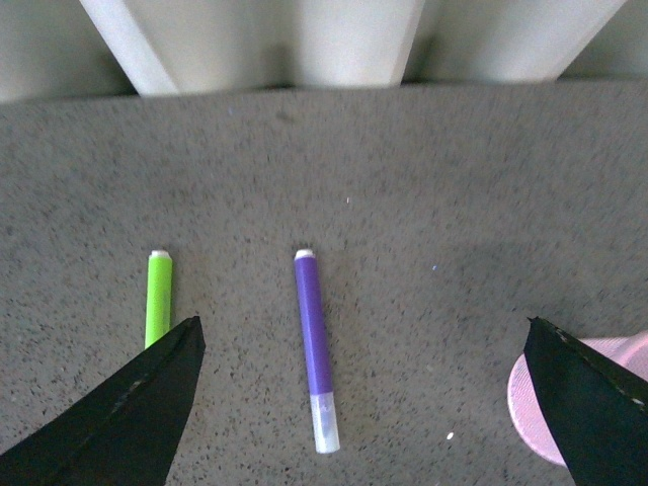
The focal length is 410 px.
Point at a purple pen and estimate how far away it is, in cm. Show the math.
Pixel: (318, 369)
Edges: (303, 249), (328, 453)
Size in the image = sqrt((328 - 303)^2 + (453 - 249)^2) = 206 px
True size: about 13.5 cm
Depth = focal length * true size / size in the image = 410 * 13.5 / 206 = 26.9 cm
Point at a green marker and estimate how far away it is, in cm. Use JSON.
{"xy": [160, 263], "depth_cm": 28.0}
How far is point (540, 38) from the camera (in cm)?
30.9
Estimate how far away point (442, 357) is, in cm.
28.2
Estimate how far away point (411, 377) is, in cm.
27.7
